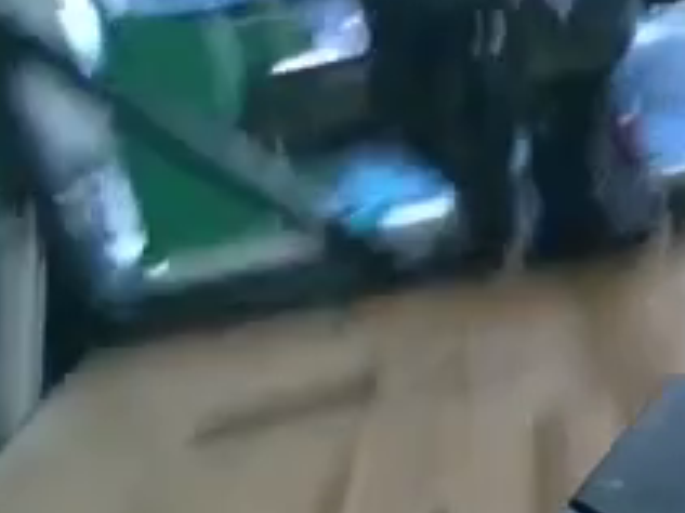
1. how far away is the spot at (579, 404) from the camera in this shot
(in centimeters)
53.4
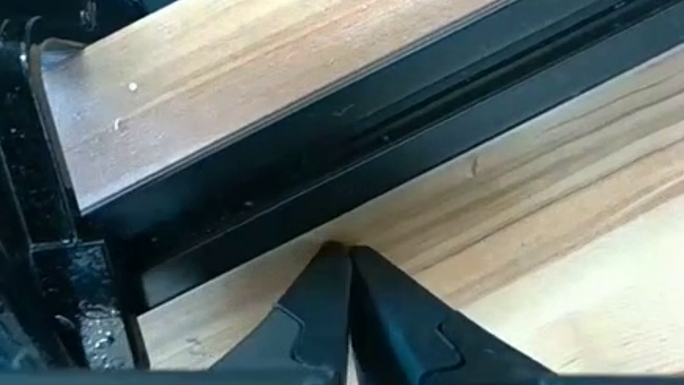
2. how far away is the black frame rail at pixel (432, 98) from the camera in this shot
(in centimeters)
9.1
